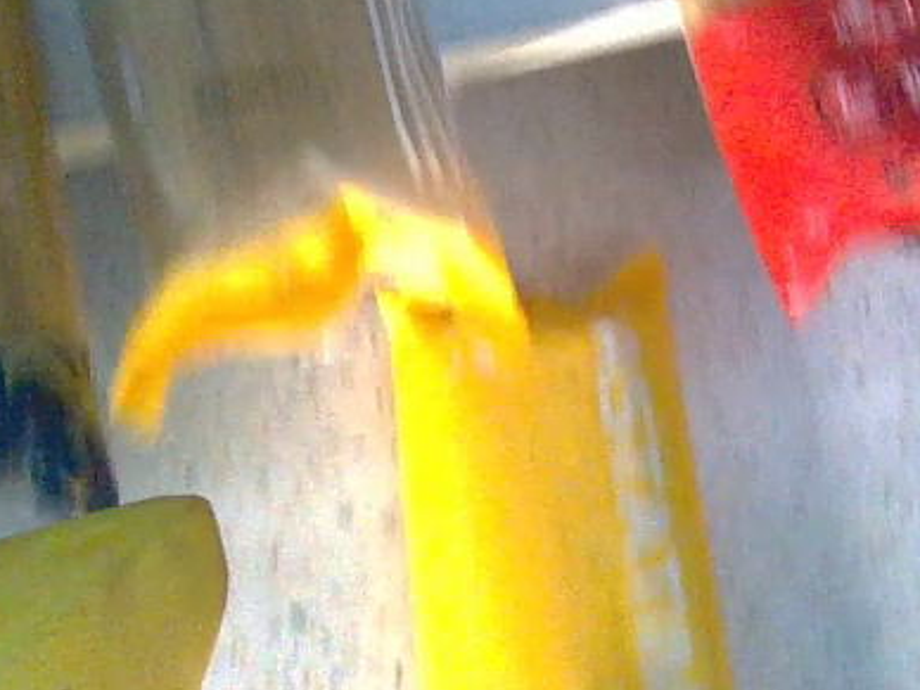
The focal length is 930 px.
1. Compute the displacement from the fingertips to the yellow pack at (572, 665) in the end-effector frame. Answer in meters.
It needs 0.005 m left, 0.123 m down and 0.079 m forward.
